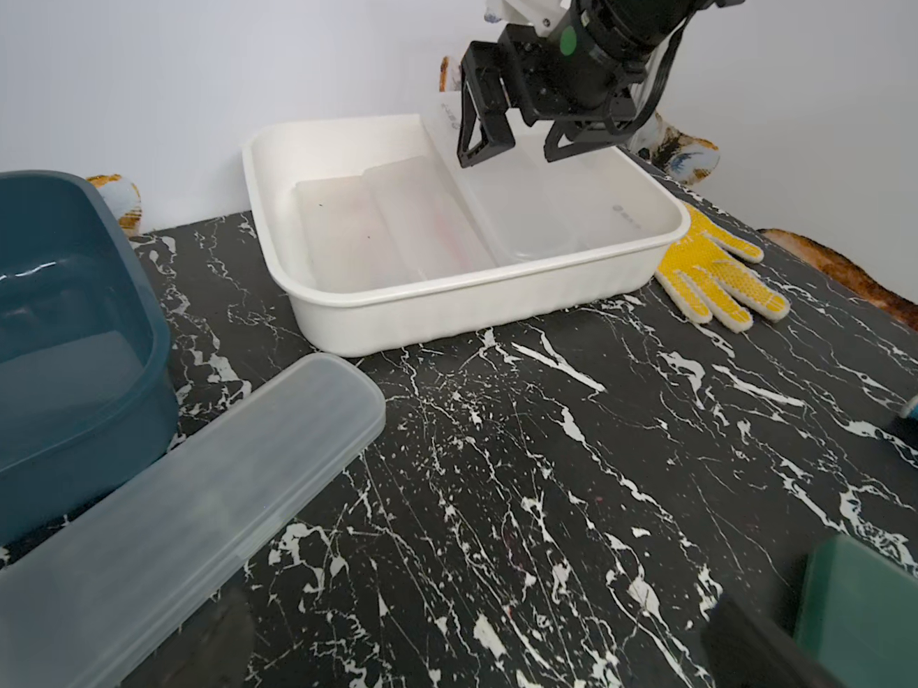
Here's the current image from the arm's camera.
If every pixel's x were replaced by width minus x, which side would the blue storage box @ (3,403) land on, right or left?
right
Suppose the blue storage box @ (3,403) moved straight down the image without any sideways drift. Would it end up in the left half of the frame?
yes
